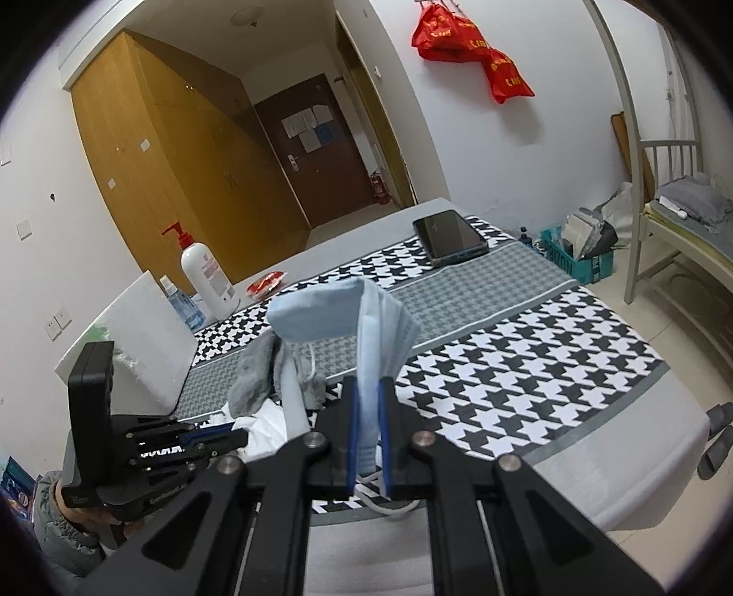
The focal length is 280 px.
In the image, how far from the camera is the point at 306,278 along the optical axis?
1.499 feet

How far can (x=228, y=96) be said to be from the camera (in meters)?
2.049

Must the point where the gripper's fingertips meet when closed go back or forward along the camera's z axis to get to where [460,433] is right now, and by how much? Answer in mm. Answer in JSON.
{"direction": "forward", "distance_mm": 33}

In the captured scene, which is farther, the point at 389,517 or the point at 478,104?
the point at 478,104

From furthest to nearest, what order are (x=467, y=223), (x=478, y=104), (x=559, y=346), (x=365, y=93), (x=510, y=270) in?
(x=365, y=93) → (x=478, y=104) → (x=467, y=223) → (x=510, y=270) → (x=559, y=346)

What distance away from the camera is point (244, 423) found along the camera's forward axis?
0.227 metres

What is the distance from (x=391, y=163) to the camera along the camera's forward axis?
2512mm

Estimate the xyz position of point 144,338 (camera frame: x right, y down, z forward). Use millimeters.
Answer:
(-303, 36, 293)

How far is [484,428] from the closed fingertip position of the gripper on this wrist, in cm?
8.8

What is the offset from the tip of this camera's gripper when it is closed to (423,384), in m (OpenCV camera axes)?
(0.042, 0.019, 0.078)

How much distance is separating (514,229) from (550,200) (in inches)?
12.17

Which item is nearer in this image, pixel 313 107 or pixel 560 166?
pixel 560 166

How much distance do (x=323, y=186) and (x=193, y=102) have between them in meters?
2.323

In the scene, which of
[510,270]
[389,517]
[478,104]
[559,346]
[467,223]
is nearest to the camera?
[389,517]

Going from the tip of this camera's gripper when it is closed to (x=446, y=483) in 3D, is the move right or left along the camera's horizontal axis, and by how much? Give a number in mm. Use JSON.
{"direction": "right", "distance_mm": 19}

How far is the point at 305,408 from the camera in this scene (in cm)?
22.5

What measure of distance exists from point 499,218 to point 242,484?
5.105ft

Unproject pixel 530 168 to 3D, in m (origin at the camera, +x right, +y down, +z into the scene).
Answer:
(0.868, -0.764, 1.159)

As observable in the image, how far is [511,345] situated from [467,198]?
4.173ft

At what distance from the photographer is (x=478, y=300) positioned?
0.257 m

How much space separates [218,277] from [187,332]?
0.115m

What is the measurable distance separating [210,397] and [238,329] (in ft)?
0.456

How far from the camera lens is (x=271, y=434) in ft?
0.696

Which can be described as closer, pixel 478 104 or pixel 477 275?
pixel 477 275

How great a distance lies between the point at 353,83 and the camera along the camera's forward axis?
210.7cm

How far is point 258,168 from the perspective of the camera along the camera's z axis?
2.488 meters

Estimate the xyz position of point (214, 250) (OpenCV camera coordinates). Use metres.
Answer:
(-0.860, -0.351, 1.393)
